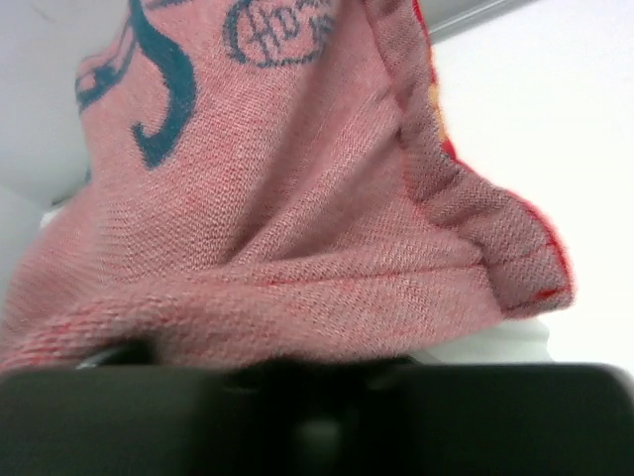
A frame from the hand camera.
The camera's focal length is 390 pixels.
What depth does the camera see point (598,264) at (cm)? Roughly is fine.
26 centimeters

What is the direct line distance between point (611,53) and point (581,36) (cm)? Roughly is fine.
4 centimeters

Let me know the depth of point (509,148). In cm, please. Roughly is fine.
33 centimeters

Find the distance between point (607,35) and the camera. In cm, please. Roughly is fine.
34 centimeters

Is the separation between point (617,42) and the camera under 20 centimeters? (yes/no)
no

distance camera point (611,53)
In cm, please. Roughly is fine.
33 centimeters

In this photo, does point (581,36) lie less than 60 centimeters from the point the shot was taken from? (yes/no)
yes

